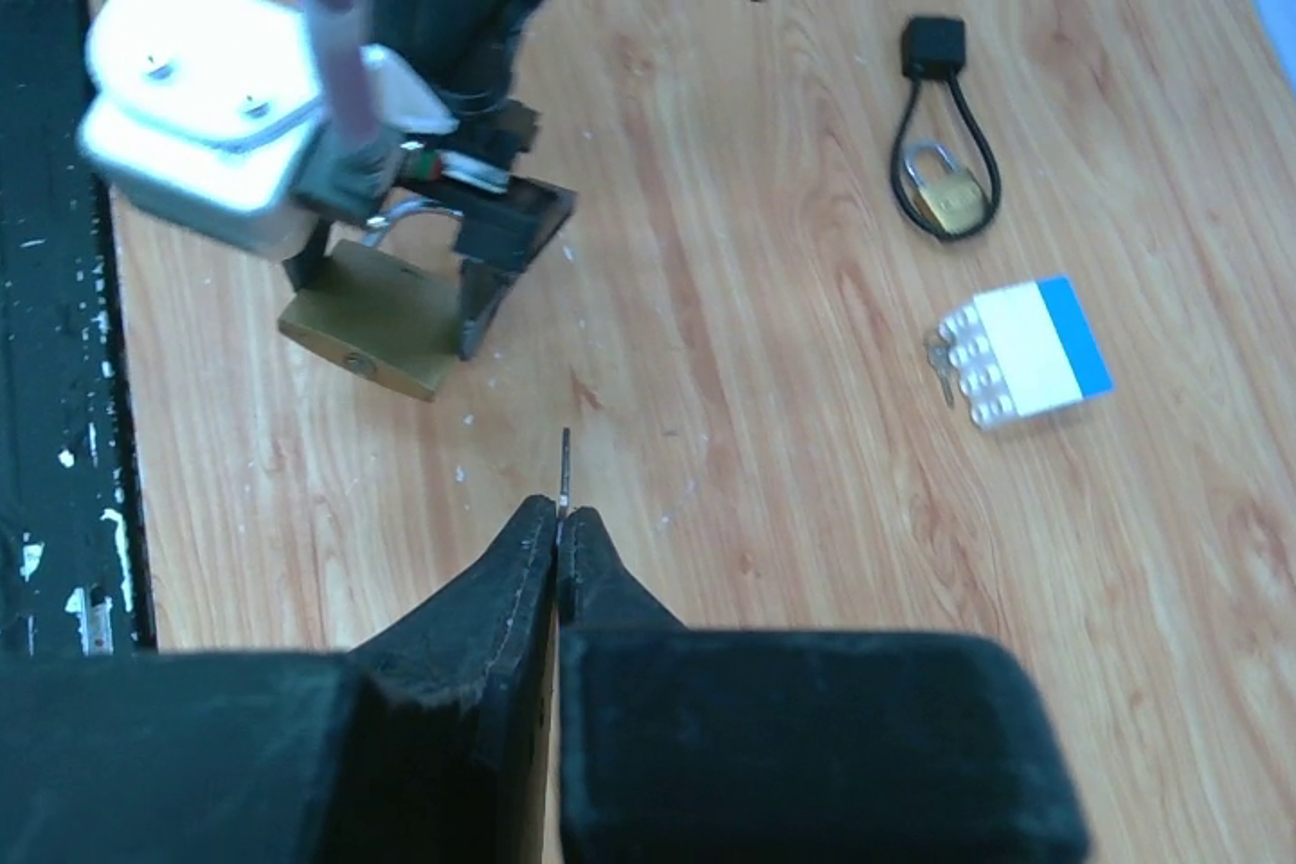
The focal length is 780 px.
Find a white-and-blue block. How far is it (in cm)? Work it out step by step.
Position in the image: (1032, 348)
Edge pixels: (993, 290), (1037, 414)
Size in the image = √((1037 - 993)² + (414 - 290)²) = 132 px
Physical size ≈ 6.6 cm
Depth = focal length × physical size / size in the image = 780 × 6.6 / 132 = 39.0 cm
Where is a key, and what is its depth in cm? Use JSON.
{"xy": [566, 465], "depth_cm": 36.5}
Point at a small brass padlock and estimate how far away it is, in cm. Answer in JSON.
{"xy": [949, 189], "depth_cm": 42.6}
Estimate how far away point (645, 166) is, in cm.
41.3
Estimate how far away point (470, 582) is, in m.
0.10
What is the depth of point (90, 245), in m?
0.36
